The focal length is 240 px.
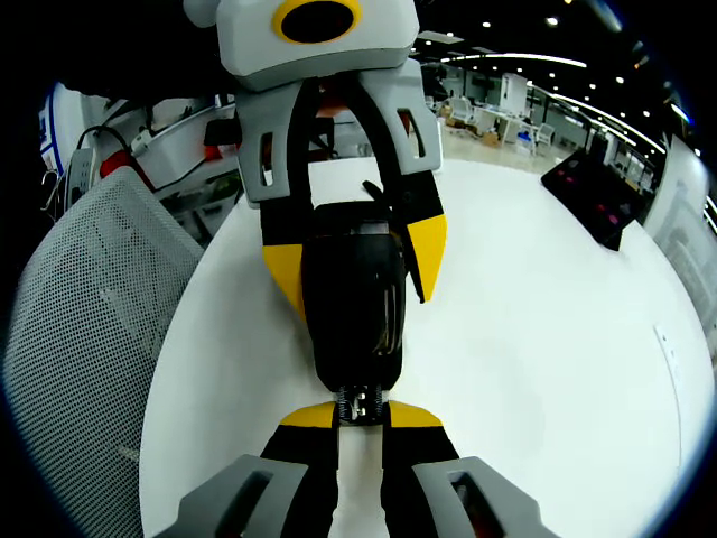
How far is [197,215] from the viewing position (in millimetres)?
1229

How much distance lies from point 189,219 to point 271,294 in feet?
5.04

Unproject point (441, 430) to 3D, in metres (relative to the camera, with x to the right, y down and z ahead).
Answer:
(0.030, 0.055, 0.073)

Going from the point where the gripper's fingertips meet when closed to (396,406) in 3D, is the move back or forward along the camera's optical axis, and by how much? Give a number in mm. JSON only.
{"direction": "back", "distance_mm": 30}

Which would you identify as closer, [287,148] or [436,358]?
[287,148]

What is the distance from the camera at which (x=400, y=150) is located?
97mm

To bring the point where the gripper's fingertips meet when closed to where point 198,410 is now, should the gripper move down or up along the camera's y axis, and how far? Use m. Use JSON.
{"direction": "down", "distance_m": 0.026}

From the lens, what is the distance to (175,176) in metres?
0.80

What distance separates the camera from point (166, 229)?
214 mm

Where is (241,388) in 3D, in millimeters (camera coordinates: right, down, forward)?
(-80, 70, 133)

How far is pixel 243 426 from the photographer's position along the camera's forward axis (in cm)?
11.5

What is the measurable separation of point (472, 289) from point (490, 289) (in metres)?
0.02

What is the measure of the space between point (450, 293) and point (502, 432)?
0.382 ft

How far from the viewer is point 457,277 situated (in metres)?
0.20

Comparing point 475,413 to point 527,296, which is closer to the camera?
point 475,413

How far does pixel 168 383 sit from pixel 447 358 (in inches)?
8.40

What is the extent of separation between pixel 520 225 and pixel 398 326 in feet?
0.85

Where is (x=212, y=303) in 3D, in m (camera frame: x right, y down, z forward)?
(-0.138, 0.018, 0.189)

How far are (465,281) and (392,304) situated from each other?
12.5 cm

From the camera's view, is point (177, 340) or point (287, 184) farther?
point (177, 340)

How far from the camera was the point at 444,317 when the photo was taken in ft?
0.56

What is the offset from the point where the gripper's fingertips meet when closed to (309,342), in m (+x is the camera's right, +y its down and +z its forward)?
(-0.041, -0.020, 0.038)

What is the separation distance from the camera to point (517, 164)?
93.63 inches

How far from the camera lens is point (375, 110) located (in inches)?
3.46

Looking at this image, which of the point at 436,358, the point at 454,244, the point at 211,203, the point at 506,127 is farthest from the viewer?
the point at 506,127

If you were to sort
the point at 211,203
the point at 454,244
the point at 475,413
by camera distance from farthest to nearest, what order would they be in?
the point at 211,203
the point at 454,244
the point at 475,413

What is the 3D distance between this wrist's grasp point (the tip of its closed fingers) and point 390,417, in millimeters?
40
